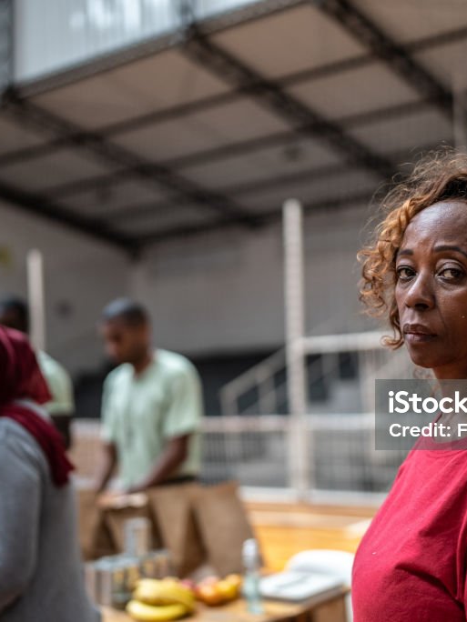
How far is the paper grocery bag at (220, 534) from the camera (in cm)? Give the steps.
Edge pixels: (213, 483), (238, 573)
Actual span: about 32.0 cm
Span in pixels = sqrt((238 - 213)^2 + (573 - 483)^2) = 93 px
Focal length: about 810 px
Depth = focal length * actual span / span in pixels = 810 * 32.0 / 93 = 278.7 cm
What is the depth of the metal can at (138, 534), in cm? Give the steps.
Edge pixels: (137, 516), (137, 557)
Actual span: about 11.4 cm
Span in pixels = 557 - 516 = 41 px
Depth = focal length * actual span / span in pixels = 810 * 11.4 / 41 = 225.2 cm
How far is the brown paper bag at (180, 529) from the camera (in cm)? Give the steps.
Edge pixels: (174, 484), (184, 577)
Actual span: about 31.7 cm
Span in pixels = sqrt((184 - 174)^2 + (577 - 484)^2) = 94 px
Depth = focal length * actual span / span in pixels = 810 * 31.7 / 94 = 273.2 cm
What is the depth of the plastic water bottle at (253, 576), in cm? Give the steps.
Edge pixels: (250, 538), (253, 614)
Actual span: about 19.4 cm
Span in pixels = sqrt((253 - 250)^2 + (614 - 538)^2) = 76 px
Depth = focal length * actual span / span in pixels = 810 * 19.4 / 76 = 206.8 cm
